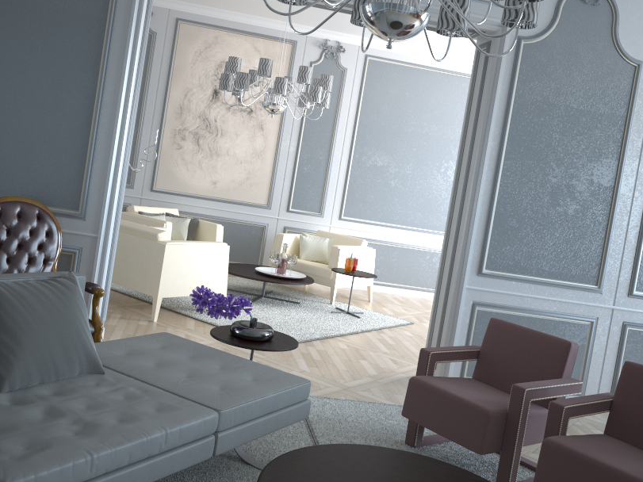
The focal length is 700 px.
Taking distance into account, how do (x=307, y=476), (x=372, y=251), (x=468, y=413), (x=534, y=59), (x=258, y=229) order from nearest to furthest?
(x=307, y=476) → (x=468, y=413) → (x=534, y=59) → (x=372, y=251) → (x=258, y=229)

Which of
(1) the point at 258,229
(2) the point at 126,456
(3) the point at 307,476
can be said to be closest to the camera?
(2) the point at 126,456

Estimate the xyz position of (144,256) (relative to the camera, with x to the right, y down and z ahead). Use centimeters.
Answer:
(-126, 11, 501)

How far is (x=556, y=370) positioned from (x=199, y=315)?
2.89 m

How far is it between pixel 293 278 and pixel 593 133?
2.91 metres

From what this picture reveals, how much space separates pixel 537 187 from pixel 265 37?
4.13 metres

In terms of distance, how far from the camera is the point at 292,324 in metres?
5.48

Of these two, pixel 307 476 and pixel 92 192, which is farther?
pixel 92 192

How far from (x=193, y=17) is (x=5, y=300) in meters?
5.66

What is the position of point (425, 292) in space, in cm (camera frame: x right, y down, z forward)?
(118, 58, 804)

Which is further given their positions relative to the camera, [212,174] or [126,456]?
[212,174]

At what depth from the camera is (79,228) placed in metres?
3.83

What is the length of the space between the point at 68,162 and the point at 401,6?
230 centimetres

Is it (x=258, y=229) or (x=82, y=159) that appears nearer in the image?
(x=82, y=159)

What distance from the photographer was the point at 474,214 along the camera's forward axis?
420cm

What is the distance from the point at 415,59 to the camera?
7713mm

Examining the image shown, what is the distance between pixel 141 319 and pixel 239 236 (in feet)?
9.20

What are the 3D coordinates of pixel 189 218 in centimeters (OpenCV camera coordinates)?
(-132, -23, 702)

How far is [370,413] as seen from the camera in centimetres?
368

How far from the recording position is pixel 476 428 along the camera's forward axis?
2880mm

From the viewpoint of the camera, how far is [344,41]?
7.56m

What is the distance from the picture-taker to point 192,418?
2214 mm

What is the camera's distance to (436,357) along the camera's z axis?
3283 millimetres
